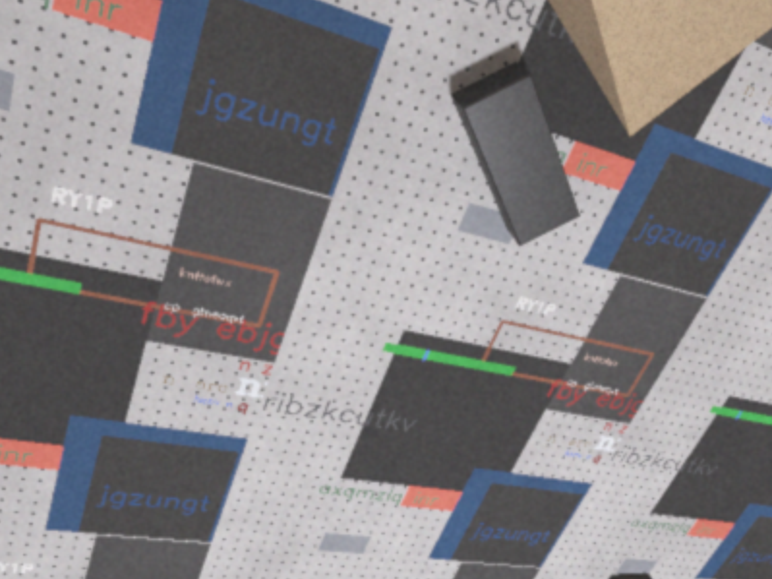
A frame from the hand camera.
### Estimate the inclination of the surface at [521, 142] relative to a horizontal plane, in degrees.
0

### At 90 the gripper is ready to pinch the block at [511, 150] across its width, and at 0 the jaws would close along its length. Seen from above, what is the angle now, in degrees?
68

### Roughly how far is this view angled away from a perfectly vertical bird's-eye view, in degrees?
33

